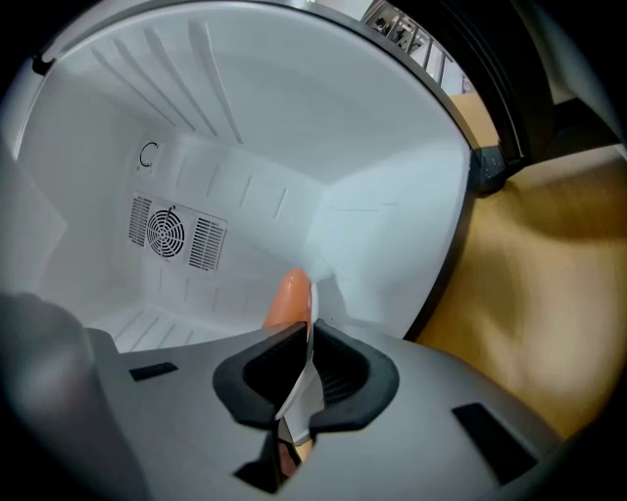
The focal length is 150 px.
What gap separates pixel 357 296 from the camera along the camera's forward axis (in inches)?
4.35

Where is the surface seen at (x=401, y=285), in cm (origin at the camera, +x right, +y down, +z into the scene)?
(5.3, 2.2, 8.0)

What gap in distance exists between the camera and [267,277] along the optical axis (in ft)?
0.846

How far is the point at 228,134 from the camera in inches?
6.15

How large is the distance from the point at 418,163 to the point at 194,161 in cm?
29.2

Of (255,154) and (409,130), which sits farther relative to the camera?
(255,154)

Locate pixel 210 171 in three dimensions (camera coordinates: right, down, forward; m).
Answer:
(-0.162, -0.122, 0.192)

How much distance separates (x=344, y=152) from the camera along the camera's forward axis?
0.132m

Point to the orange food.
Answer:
[291, 298]

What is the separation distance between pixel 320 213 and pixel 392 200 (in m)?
0.140

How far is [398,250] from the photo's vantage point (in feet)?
0.289

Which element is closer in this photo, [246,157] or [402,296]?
[402,296]

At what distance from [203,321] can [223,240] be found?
0.589 ft

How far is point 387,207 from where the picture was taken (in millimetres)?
106

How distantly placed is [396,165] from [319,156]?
0.299 feet

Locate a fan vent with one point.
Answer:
[168,232]

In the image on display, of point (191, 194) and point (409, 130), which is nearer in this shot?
point (409, 130)

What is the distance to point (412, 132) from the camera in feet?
0.232

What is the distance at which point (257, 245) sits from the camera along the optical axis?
0.241 meters
